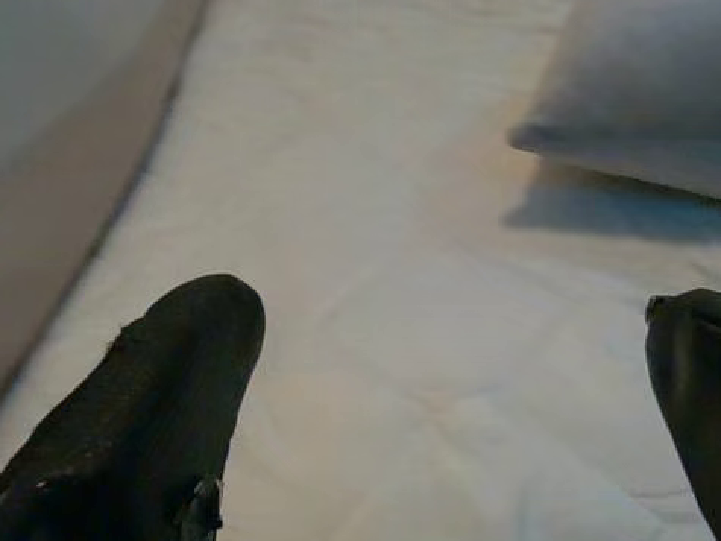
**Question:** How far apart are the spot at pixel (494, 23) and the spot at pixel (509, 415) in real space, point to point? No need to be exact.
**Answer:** That's roughly 54 cm.

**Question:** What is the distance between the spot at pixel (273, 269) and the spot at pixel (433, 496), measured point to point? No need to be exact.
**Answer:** They're about 19 cm apart.

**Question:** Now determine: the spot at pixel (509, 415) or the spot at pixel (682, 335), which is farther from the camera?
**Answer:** The spot at pixel (509, 415) is the farther one.

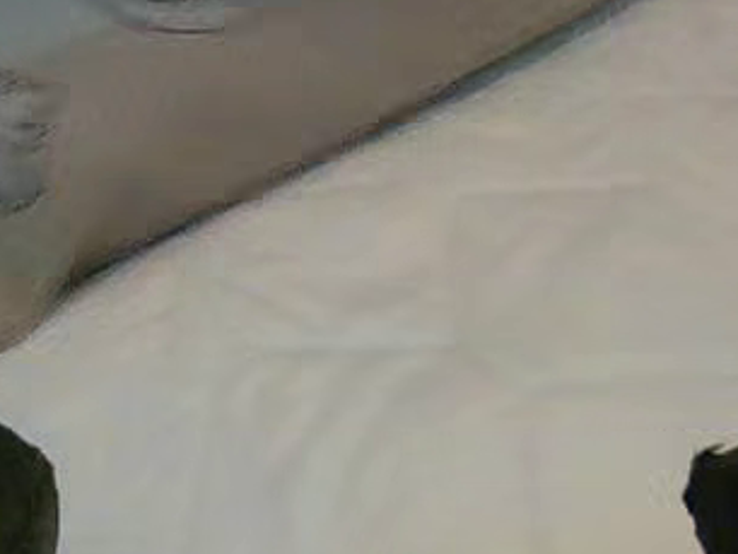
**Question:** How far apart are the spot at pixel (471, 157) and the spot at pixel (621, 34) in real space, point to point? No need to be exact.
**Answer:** That's roughly 14 cm.

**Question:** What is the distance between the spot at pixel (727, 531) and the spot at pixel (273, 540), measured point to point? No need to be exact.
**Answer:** They're about 19 cm apart.

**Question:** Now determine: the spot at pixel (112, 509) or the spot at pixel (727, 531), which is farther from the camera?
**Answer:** The spot at pixel (112, 509) is the farther one.

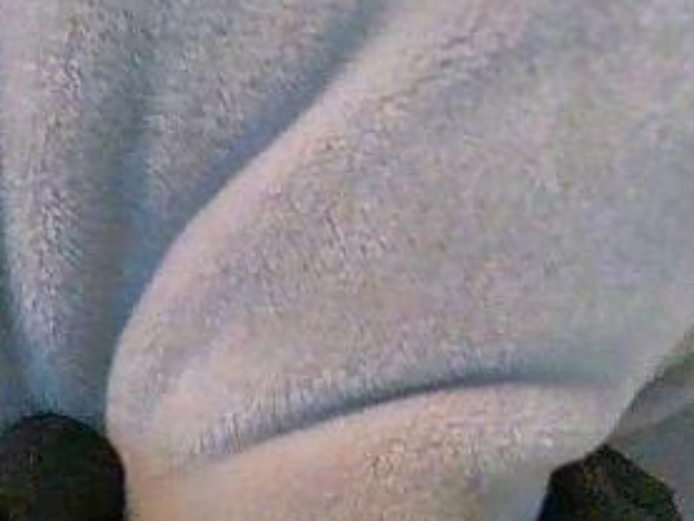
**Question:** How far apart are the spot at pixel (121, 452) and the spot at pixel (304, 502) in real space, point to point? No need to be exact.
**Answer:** That's roughly 2 cm.

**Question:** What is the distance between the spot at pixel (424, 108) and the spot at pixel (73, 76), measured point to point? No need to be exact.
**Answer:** They're about 3 cm apart.

